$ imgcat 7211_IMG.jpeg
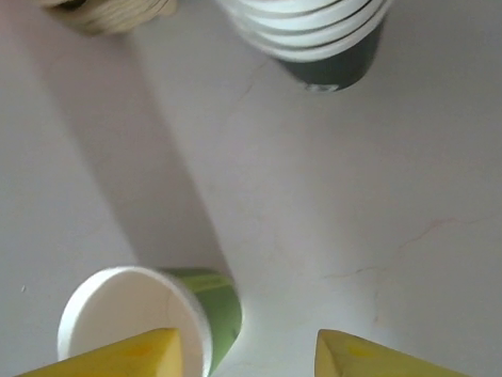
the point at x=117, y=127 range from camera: 0.350 m
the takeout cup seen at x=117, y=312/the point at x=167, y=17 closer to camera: the takeout cup seen at x=117, y=312
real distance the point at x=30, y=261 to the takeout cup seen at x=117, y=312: 0.181 m
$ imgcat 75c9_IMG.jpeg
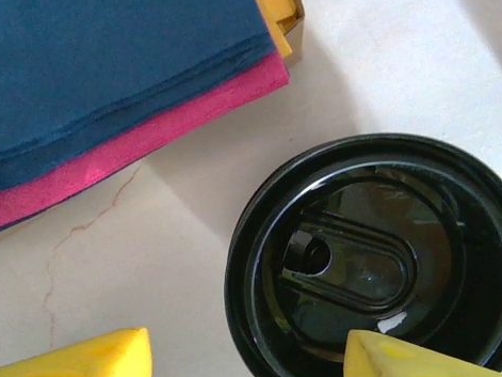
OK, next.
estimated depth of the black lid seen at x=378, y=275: 0.136 m
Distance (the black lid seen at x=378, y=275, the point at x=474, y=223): 0.033 m
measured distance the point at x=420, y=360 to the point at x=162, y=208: 0.150 m
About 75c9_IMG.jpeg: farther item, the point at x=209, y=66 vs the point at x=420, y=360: the point at x=209, y=66
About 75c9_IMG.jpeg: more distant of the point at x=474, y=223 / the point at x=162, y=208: the point at x=162, y=208
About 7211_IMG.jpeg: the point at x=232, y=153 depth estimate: 0.320 m
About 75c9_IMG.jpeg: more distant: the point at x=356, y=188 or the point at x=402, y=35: the point at x=402, y=35
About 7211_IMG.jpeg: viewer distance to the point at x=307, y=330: 0.293 m
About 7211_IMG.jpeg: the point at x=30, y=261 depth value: 0.365 m
